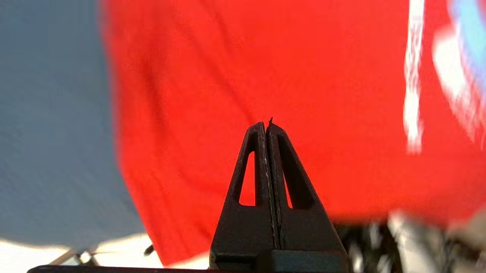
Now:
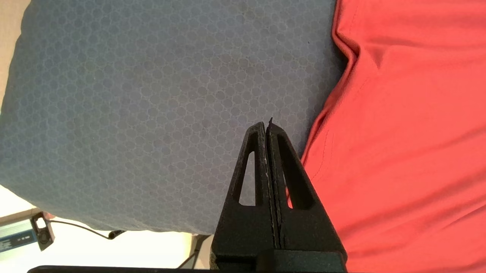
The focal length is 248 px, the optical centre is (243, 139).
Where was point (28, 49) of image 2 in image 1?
out of view
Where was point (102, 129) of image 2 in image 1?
[25, 156]
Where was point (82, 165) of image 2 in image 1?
[23, 195]
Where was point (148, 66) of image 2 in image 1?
[41, 82]
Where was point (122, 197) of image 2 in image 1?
[73, 214]
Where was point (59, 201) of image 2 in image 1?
[21, 234]
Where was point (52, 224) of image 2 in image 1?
[96, 256]
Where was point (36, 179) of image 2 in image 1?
out of view
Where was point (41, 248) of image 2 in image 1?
out of view
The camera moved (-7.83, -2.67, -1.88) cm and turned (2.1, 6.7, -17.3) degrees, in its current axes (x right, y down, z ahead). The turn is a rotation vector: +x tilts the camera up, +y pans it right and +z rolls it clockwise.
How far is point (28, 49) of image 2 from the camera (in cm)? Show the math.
Match in image 1: out of view, so can't triangulate
Depth by eye ≈ 18.4 cm
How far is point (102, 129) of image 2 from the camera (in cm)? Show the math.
Match in image 1: (25, 156)
Lens distortion: small
With the camera's turn undone = (25, 156) rotated by (-2.1, -6.7, 17.3) degrees = (-28, 89)
Disparity in x = -28 - 102 = -130 px
Pixels from centre = -28 - 243 = -271 px
Depth = (focal length * move right - pixels from centre * move ahead) / disparity = (248 * (-7.83) - (-271) * (-1.88)) / (-130) = (-1941.84 - 509.48) / (-130) = -2451.32 / (-130) = 18.9 cm
